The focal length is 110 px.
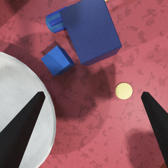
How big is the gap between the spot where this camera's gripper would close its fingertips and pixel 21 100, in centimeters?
13.3

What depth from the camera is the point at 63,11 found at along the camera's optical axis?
0.106 meters

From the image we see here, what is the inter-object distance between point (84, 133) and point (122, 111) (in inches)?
2.68

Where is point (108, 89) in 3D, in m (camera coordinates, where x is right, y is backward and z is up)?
(0.036, -0.163, -0.008)

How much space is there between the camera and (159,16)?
0.140m

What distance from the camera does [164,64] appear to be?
145 millimetres

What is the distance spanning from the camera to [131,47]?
150mm

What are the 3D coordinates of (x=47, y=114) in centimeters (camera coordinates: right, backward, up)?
(-5.1, -16.9, -4.4)

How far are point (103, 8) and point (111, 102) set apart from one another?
116mm

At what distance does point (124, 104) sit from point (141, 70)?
0.178 ft

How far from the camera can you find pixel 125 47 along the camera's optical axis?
5.96 inches

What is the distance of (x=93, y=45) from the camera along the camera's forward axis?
0.105m

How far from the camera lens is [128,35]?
0.149m

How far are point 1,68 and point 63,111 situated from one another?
10.4 cm

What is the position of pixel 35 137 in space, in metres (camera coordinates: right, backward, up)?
(-0.074, -0.181, -0.081)

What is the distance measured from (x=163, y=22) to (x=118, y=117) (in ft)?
0.467

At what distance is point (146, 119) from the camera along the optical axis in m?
0.158

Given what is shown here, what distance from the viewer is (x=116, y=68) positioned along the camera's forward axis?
157 millimetres

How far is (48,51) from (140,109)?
0.158 metres
